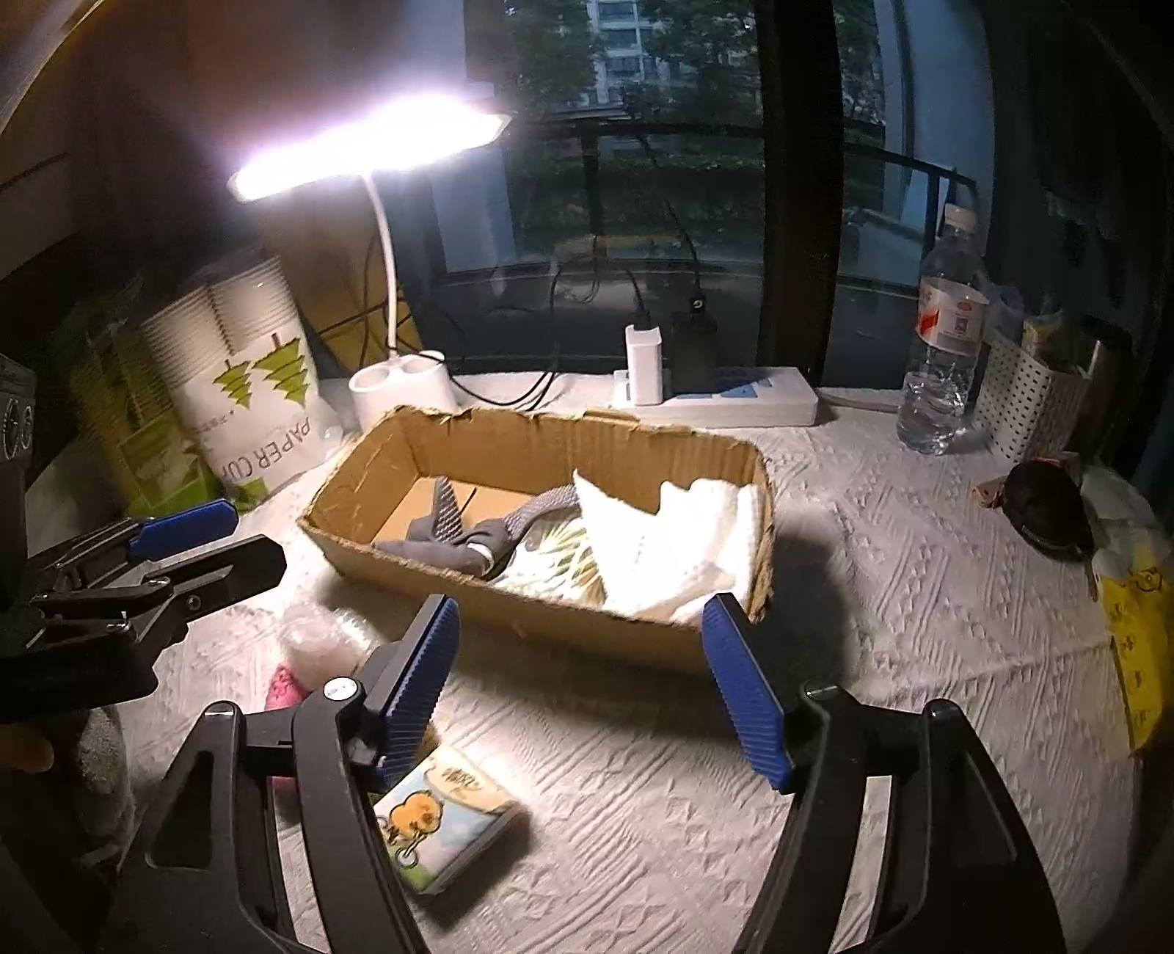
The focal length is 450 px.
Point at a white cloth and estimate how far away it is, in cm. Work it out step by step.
Location: (662, 561)
Opposite edges: (591, 545), (755, 554)
Apparent span = sqrt((755 - 591)^2 + (554 - 545)^2) = 164 px
True span: about 8.3 cm
Distance from the camera = focal length * true span / apparent span = 450 * 8.3 / 164 = 22.8 cm
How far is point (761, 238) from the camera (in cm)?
43.4
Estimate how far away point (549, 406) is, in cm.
43.7
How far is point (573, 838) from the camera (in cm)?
15.6
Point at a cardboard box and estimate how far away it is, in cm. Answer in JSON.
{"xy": [527, 455], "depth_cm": 31.2}
